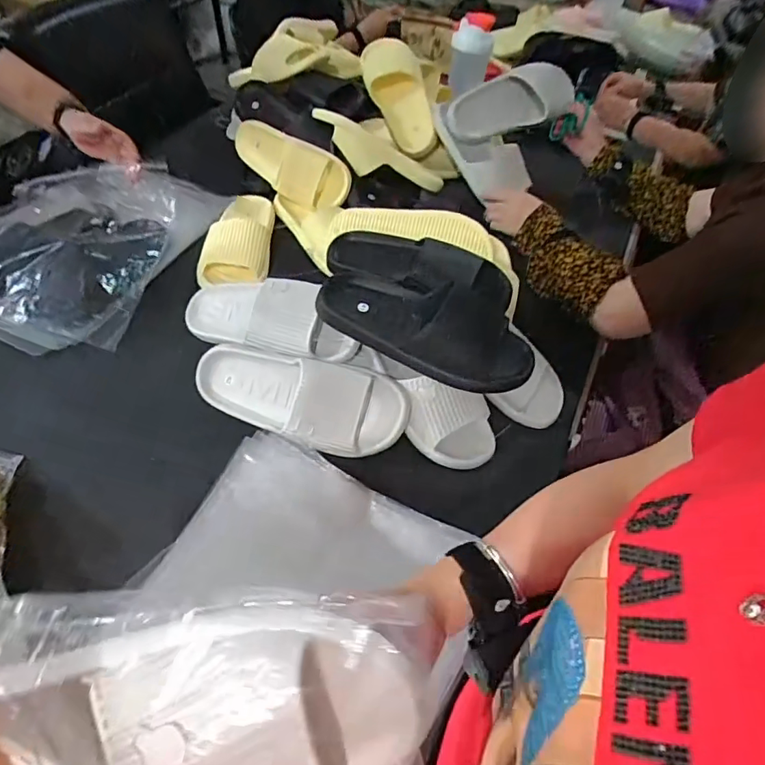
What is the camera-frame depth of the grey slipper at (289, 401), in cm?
65.9
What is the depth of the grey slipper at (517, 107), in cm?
105.8
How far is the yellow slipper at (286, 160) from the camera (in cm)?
97.9
